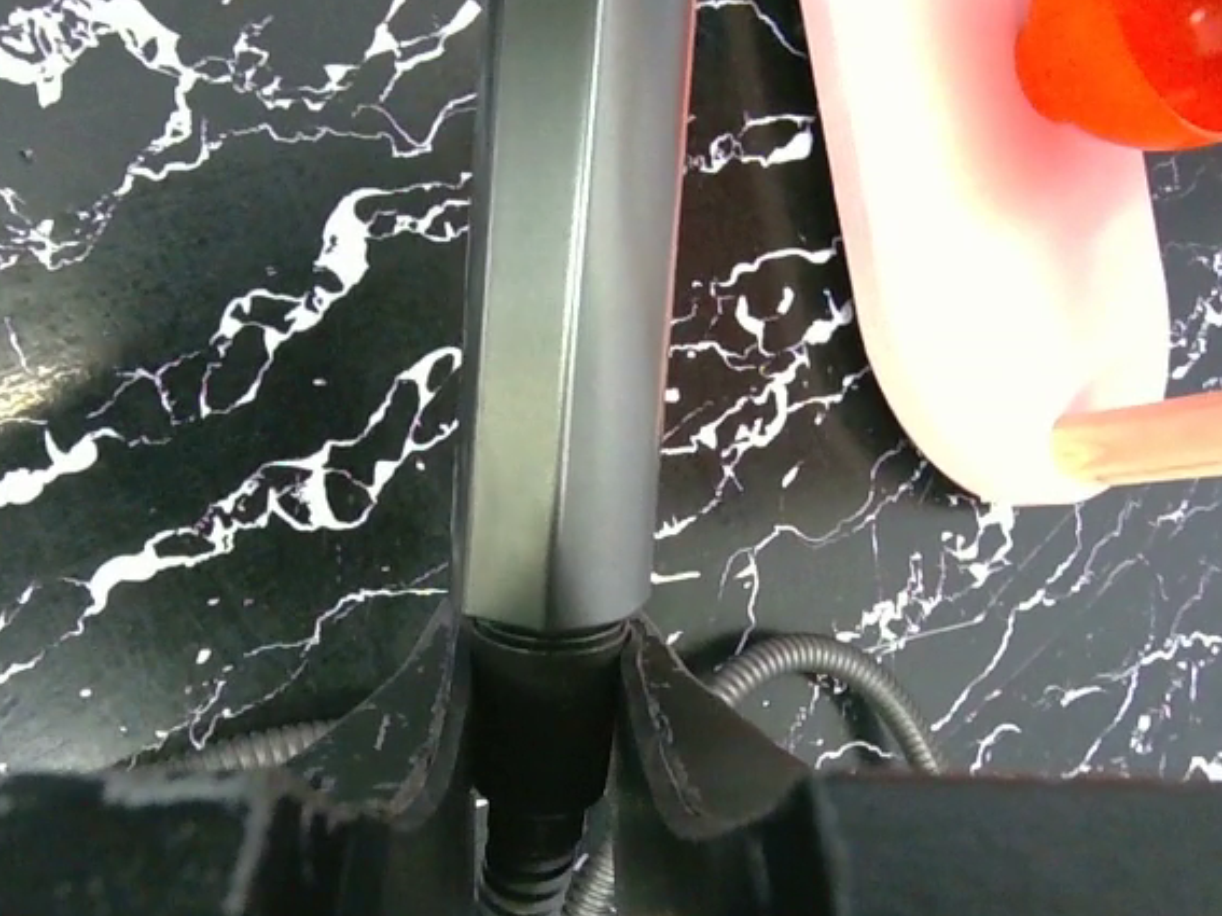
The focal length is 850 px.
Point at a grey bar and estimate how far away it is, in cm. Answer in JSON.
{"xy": [589, 54], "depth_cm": 9.4}
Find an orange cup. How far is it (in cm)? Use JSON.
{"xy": [1126, 59], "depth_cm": 29.7}
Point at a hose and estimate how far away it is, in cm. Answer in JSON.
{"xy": [781, 656], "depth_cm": 29.1}
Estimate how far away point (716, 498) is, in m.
0.309
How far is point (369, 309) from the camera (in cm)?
26.1
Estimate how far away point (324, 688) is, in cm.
24.7
